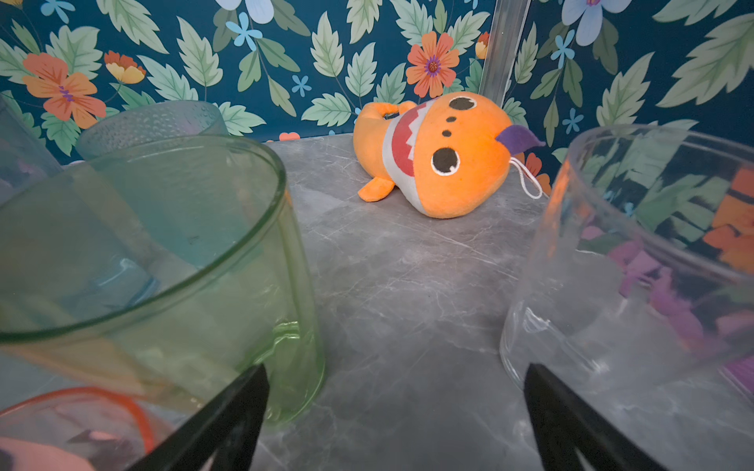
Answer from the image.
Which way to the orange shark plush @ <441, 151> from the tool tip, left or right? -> Right.
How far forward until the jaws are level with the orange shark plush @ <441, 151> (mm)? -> 169 mm.
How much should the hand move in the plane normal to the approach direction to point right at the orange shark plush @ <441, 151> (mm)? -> Right by 43 mm; up by 43 mm.
